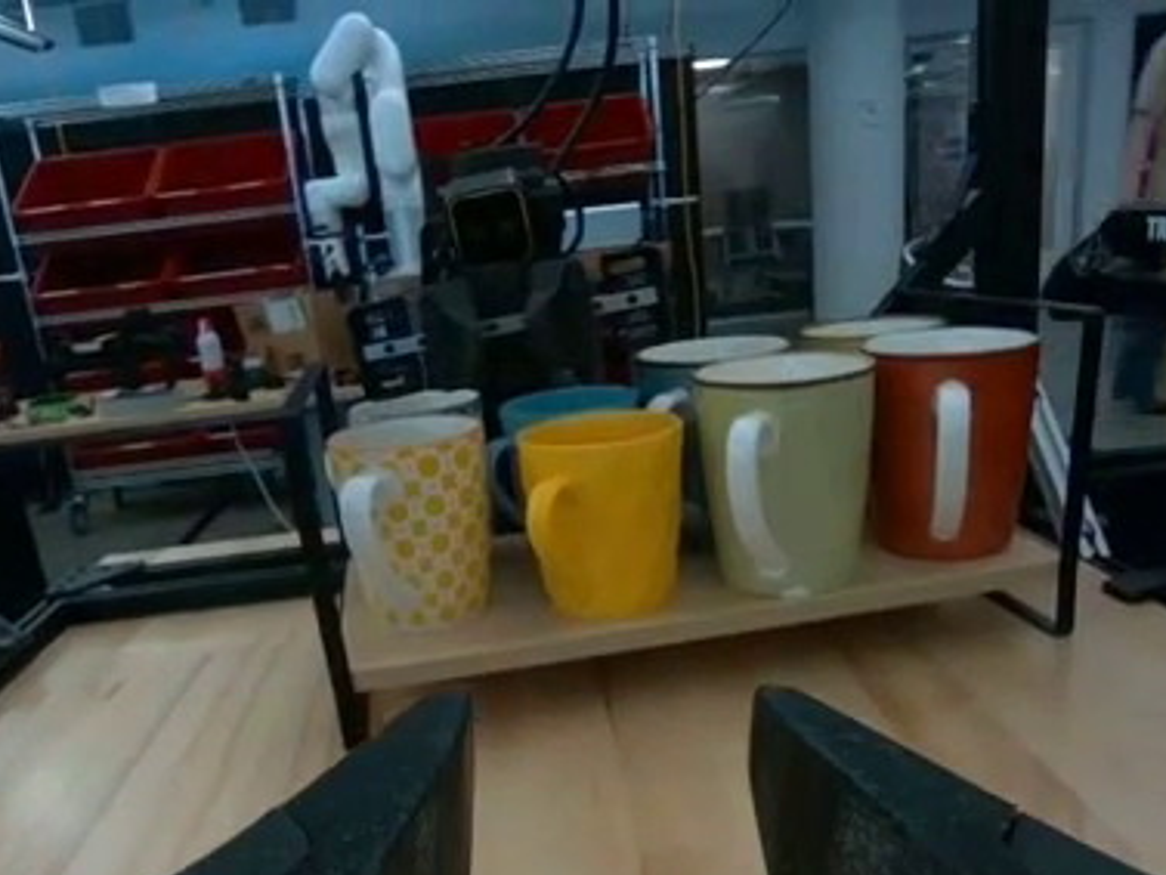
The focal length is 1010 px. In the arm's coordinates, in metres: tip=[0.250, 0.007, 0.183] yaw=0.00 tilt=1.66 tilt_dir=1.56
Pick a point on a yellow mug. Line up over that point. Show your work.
Yellow mug: pixel (598, 459)
Where the gripper would land: below the picture
Error right in the picture ≈ 0.015 m
Error up in the picture ≈ 0.402 m
Picture right, in the arm's axes = (cos(yaw), sin(yaw)) = (cos(0.00), sin(0.00)) = (1.000, 0.000)
Picture up, in the arm's axes = (-sin(yaw), cos(yaw)) = (0.000, 1.000)
Move = error right * picture right + error up * picture up = 0.015 * (1.000, 0.000) + 0.402 * (0.000, 1.000) = (0.015, 0.402) m
Goal = tip + move = (0.250, 0.007) + (0.015, 0.402) = (0.265, 0.409) m
Length of the move = sqrt(0.015^2 + 0.402^2) = 0.402 m
Already lined up (within 0.02 m)? 0.402 >= 0.02, so no
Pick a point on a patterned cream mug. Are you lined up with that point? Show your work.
Patterned cream mug: pixel (403, 465)
Where the gripper would land: below the picture
Error right in the picture ≈ -0.084 m
Error up in the picture ≈ 0.412 m
Picture right, in the arm's axes = (cos(yaw), sin(yaw)) = (cos(0.00), sin(0.00)) = (1.000, 0.000)
Picture up, in the arm's axes = (-sin(yaw), cos(yaw)) = (0.000, 1.000)
Move = error right * picture right + error up * picture up = -0.084 * (1.000, 0.000) + 0.412 * (0.000, 1.000) = (-0.084, 0.412) m
Goal = tip + move = (0.250, 0.007) + (-0.084, 0.412) = (0.166, 0.419) m
Length of the move = sqrt((-0.084)^2 + 0.412^2) = 0.420 m
Lined up (within 0.02 m)? 0.420 >= 0.02, so no
